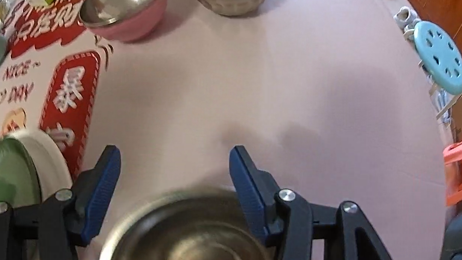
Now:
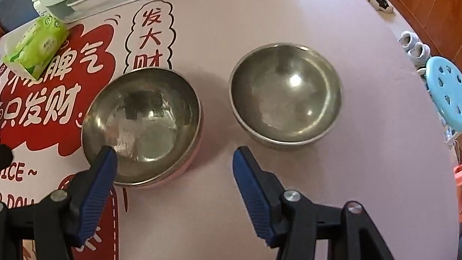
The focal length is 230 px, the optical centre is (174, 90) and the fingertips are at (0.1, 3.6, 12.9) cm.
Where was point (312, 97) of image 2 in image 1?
out of view
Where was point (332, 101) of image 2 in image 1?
out of view
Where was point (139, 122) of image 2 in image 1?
[122, 0]
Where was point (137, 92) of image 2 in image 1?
out of view
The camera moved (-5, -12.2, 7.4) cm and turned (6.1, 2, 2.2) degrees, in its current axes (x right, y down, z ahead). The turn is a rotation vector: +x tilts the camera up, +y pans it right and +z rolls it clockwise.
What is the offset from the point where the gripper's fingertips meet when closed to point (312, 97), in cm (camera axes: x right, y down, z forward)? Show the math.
In image 1: out of view, so can't triangulate
Depth ≈ 19.6 cm
Right of the camera ≈ 13.5 cm
Down from the camera ≈ 0.7 cm
From the fingertips = (right, down, depth) - fingertips = (13.5, 0.7, 19.6) - (0.1, 3.6, 12.9) = (13.4, -2.9, 6.7) cm
Is that point where the fingertips would close? no
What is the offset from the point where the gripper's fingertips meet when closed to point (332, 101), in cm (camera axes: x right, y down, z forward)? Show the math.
In image 1: out of view, so can't triangulate
Depth ≈ 17.6 cm
Right of the camera ≈ 14.5 cm
Down from the camera ≈ 1.0 cm
From the fingertips = (right, down, depth) - fingertips = (14.5, 1.0, 17.6) - (0.1, 3.6, 12.9) = (14.4, -2.6, 4.7) cm
Is that point where the fingertips would close? no
